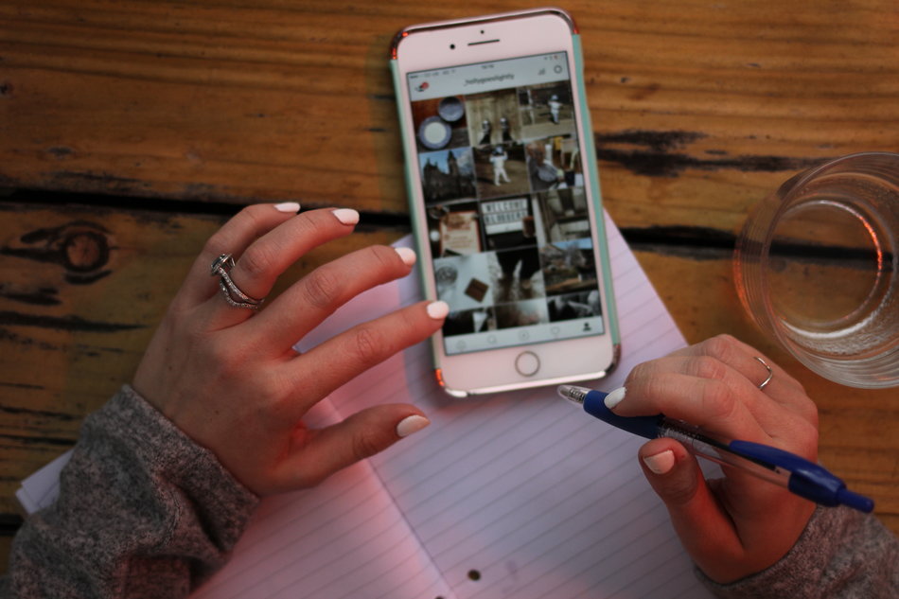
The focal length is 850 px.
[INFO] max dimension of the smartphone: 16.6cm
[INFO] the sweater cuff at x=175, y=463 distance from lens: 33.9cm
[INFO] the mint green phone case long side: 16.6cm
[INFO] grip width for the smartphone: 8.3cm
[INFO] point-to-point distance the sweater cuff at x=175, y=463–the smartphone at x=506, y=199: 17.8cm
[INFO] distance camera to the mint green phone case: 37.7cm
